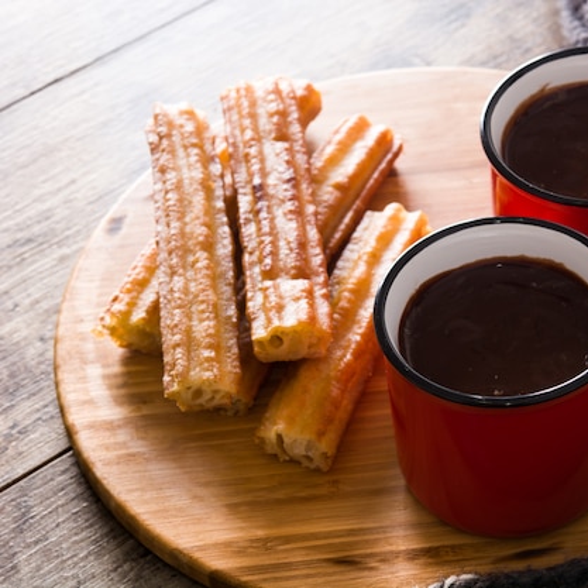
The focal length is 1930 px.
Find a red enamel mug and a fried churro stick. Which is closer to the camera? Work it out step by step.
Red enamel mug: pixel (529, 426), depth ≈ 60.9 cm
Fried churro stick: pixel (195, 268), depth ≈ 69.4 cm
Depths: 60.9 < 69.4
Closer: red enamel mug
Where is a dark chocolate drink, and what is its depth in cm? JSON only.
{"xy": [504, 327], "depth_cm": 63.3}
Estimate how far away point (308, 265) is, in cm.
69.2
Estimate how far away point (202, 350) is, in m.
0.671
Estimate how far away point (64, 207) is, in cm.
80.3
